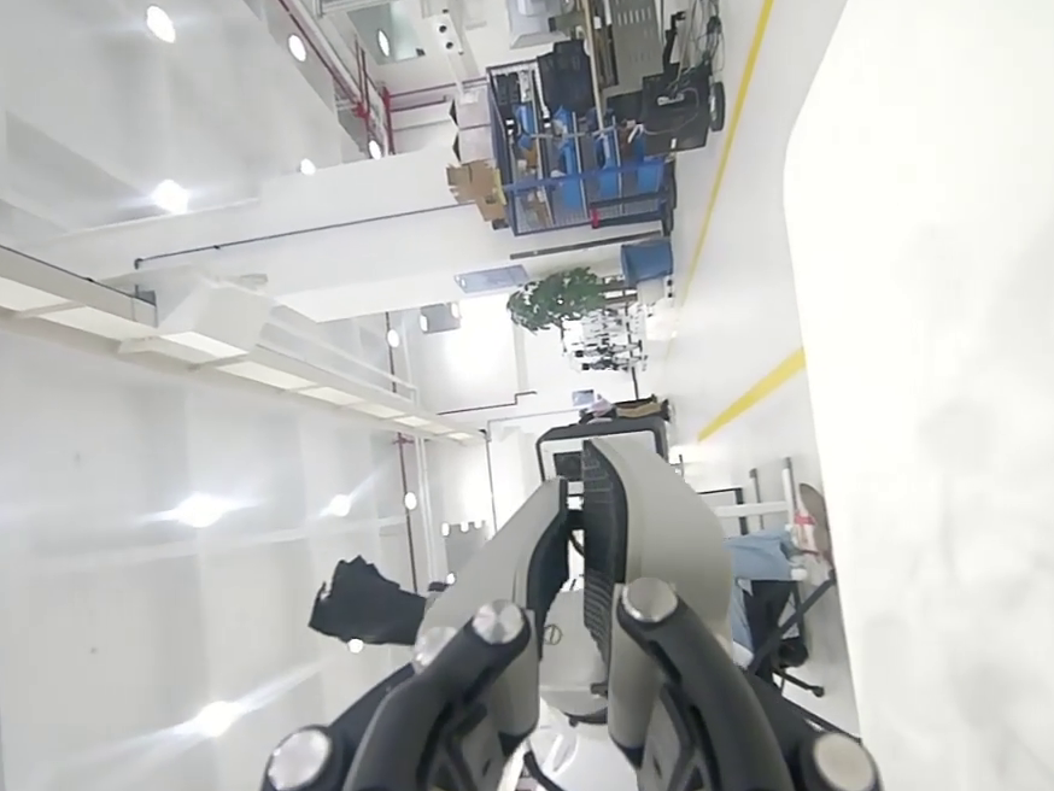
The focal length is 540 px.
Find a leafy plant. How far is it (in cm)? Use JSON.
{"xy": [555, 300], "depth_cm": 597.6}
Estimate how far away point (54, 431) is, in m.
4.088
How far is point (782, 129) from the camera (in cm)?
238.5
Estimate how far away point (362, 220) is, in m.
5.307
